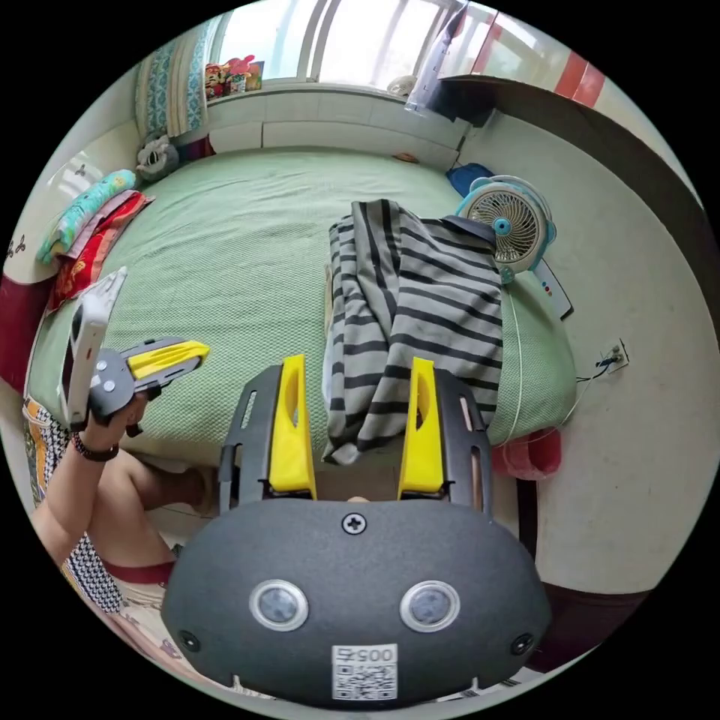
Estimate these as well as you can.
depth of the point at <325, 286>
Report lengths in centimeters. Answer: 44.2
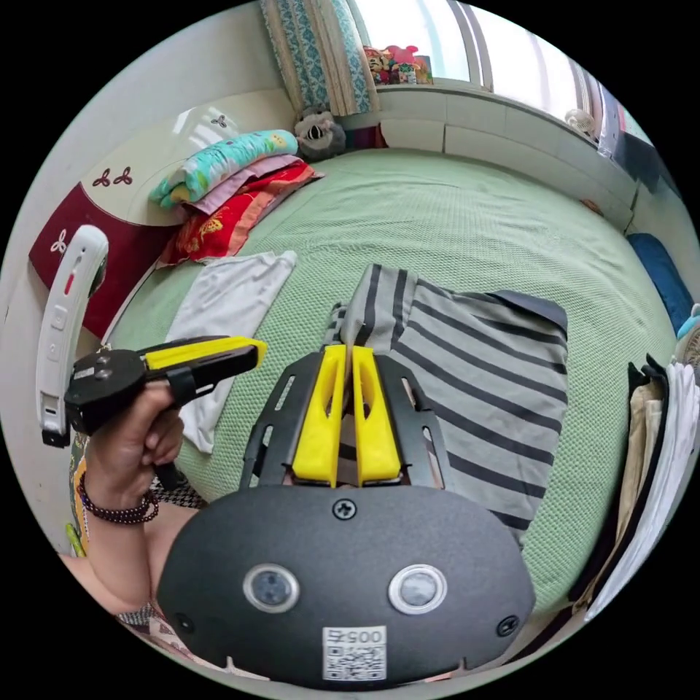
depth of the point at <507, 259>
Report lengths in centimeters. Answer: 30.5
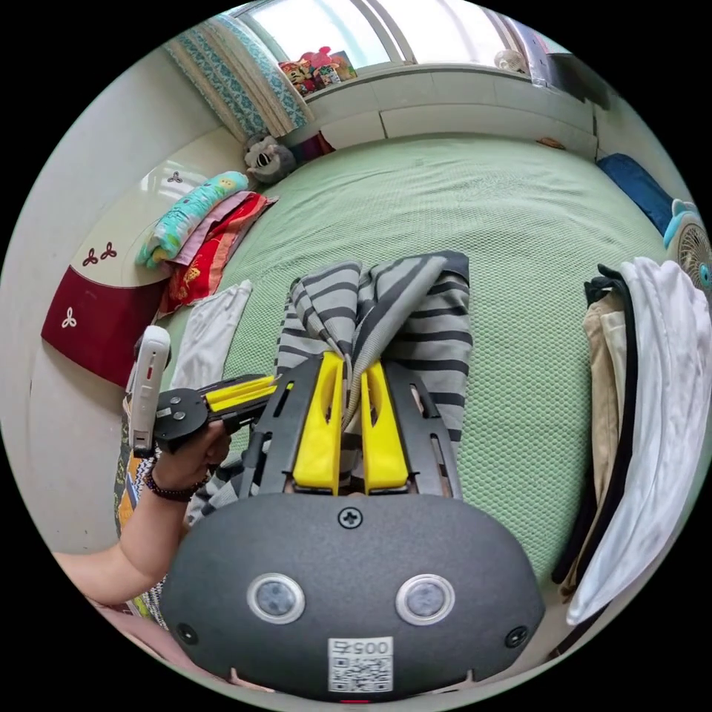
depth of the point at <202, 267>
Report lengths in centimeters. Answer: 60.5
